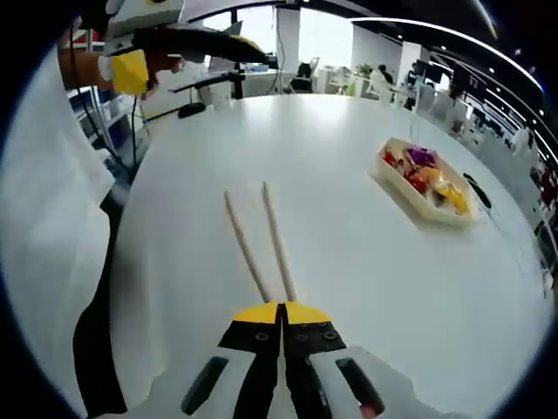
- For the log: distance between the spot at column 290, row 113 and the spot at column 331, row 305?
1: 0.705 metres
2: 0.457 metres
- 2: 0.457 metres
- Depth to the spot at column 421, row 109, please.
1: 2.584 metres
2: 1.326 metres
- 2: 1.326 metres
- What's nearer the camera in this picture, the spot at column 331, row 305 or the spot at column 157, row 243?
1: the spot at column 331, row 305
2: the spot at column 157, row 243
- 1: the spot at column 331, row 305
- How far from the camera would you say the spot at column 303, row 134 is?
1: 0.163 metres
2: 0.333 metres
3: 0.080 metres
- 2: 0.333 metres
